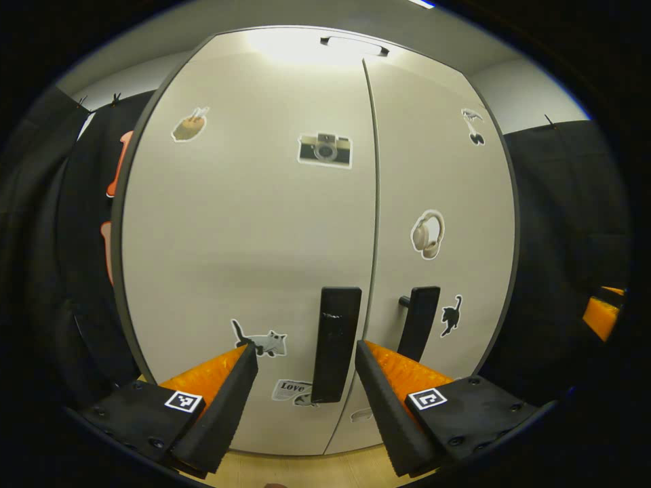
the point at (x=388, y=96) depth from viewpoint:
10.5 inches
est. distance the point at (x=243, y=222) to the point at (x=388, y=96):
12.6 inches
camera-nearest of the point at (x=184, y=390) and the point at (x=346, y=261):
the point at (x=184, y=390)
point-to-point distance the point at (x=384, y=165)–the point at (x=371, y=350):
9.9 inches
